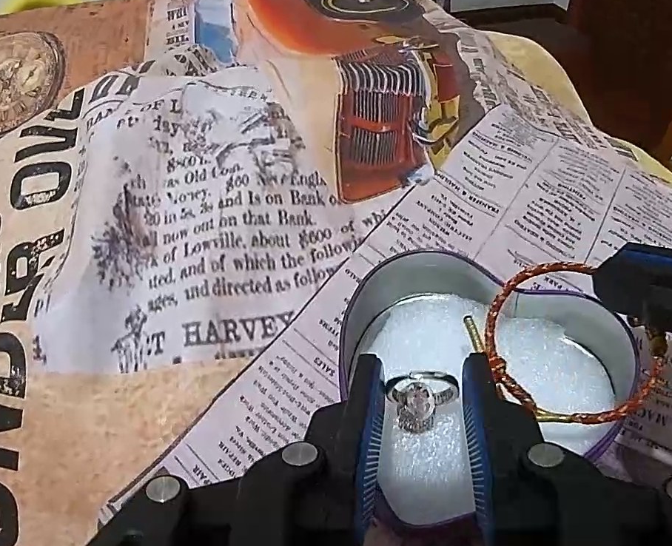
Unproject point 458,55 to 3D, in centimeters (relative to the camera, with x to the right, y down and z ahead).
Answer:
(9.4, -17.7, 33.1)

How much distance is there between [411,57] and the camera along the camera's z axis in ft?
1.019

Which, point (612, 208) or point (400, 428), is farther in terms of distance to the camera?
point (612, 208)

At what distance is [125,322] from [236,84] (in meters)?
0.152

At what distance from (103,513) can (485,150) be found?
0.253m

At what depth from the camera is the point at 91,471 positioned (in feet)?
0.457

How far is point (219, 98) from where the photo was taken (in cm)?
24.2

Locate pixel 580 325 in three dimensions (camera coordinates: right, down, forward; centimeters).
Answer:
(8.5, 1.9, 14.2)

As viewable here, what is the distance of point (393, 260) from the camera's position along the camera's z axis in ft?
0.539

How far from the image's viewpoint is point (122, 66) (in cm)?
36.0

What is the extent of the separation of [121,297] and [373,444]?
0.441 feet

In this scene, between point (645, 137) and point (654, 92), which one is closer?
point (645, 137)

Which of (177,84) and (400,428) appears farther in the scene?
(177,84)

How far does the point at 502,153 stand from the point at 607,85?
1605mm

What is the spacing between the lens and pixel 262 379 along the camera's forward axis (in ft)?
0.562

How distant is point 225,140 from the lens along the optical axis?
226mm

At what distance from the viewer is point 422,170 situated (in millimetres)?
231

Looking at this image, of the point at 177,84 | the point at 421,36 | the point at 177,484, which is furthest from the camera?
the point at 421,36

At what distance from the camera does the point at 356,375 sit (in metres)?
0.111

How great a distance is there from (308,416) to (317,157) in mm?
129

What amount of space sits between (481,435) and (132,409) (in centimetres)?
13.4

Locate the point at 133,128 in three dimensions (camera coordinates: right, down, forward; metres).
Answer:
(-0.108, -0.072, 0.211)

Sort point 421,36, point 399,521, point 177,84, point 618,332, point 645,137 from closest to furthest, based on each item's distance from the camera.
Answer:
1. point 399,521
2. point 618,332
3. point 177,84
4. point 421,36
5. point 645,137
